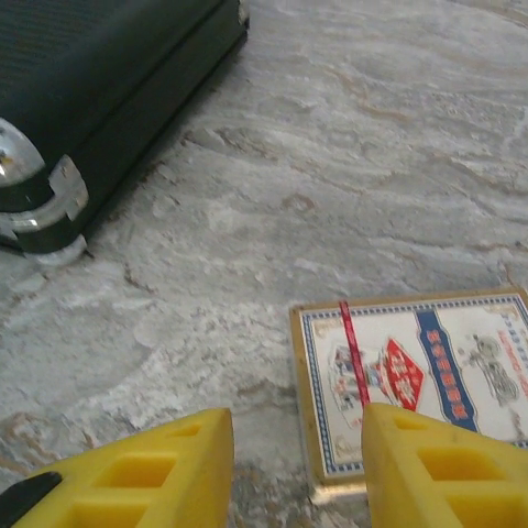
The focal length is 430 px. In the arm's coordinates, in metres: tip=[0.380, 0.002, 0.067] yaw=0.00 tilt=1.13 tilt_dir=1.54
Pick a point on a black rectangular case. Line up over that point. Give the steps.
Black rectangular case: pixel (64, 92)
Going straight down, the gripper lands at: (290, 482)
Gap right in the image: about -0.078 m
Gap up in the image: about 0.105 m
Image right, in the arm's axes = (cos(yaw), sin(yaw)) = (cos(0.00), sin(0.00)) = (1.000, 0.000)
Image up, in the arm's axes = (-sin(yaw), cos(yaw)) = (0.000, 1.000)
Move = gap right * image right + gap up * image up = -0.078 * (1.000, 0.000) + 0.105 * (0.000, 1.000) = (-0.078, 0.105) m
New position = tip + move = (0.380, 0.002) + (-0.078, 0.105) = (0.302, 0.107) m
Length of the move = sqrt((-0.078)^2 + 0.105^2) = 0.131 m
Lined up before the move (within 0.02 m)? 0.131 >= 0.02, so no
